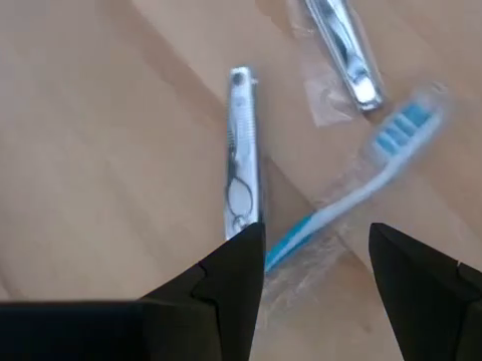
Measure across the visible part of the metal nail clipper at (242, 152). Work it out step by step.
Actual size ≈ 1.3 cm
Opposite edges: (228, 152), (257, 152)
Size in the image = 257 - 228 = 29 px
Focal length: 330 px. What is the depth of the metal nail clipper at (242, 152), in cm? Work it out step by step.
Depth = focal length * actual size / size in the image = 330 * 1.3 / 29 = 14.8 cm
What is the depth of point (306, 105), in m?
0.154
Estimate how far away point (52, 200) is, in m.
0.158
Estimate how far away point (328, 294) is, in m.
0.145
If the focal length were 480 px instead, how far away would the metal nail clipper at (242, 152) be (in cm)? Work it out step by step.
Depth = focal length * actual size / size in the image = 480 * 1.3 / 29 = 21.5 cm
